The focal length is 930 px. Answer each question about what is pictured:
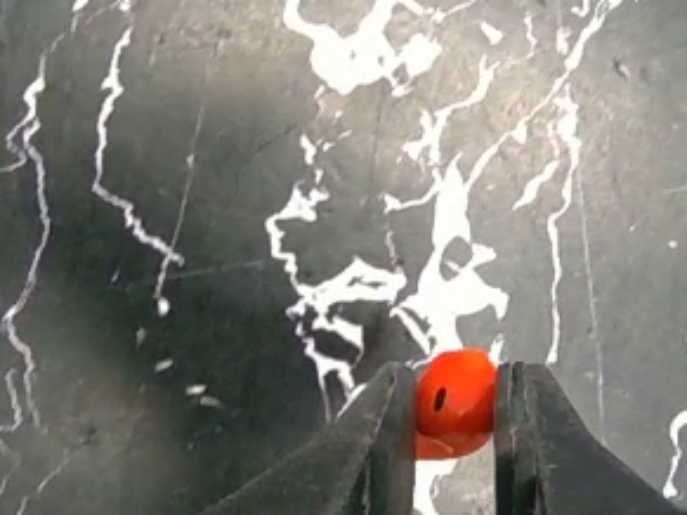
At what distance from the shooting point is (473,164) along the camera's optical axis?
19.0cm

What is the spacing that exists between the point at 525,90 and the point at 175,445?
0.10 metres

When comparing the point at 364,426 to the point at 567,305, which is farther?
the point at 567,305

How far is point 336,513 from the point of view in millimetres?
85

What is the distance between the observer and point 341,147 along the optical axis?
7.36 inches

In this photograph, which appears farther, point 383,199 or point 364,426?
point 383,199

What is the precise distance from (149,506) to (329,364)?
4.5cm

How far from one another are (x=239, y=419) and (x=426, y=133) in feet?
0.23

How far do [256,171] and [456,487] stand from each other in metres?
0.08

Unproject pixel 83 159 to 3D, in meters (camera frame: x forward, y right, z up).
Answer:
(0.183, -0.047, 0.018)

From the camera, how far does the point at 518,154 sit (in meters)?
0.19

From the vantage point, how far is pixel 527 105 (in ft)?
0.62

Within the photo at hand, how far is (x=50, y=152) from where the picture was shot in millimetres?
182

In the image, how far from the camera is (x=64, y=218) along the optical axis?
18.4cm

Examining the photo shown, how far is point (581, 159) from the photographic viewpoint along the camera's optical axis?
0.630 feet

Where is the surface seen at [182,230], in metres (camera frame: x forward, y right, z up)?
(0.186, -0.030, 0.005)

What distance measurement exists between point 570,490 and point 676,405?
127mm

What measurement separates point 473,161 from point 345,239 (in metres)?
0.03

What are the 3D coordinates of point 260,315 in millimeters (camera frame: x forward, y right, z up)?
(190, -16, -12)

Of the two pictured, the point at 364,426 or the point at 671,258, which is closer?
the point at 364,426

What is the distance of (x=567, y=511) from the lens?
0.08 metres
